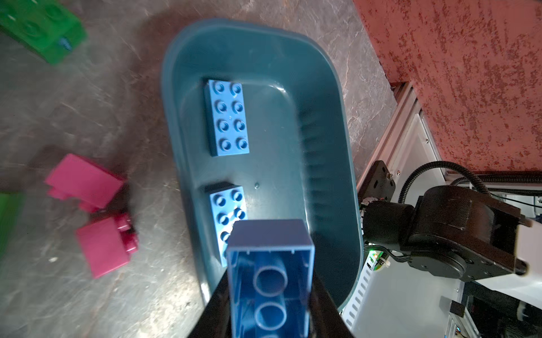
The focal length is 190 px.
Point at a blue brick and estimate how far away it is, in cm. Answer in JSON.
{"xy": [226, 119], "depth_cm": 17.4}
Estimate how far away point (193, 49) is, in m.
0.132
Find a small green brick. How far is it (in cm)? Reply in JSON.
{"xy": [53, 35], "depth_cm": 11.9}
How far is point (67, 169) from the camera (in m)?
0.114
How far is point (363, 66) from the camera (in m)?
0.329
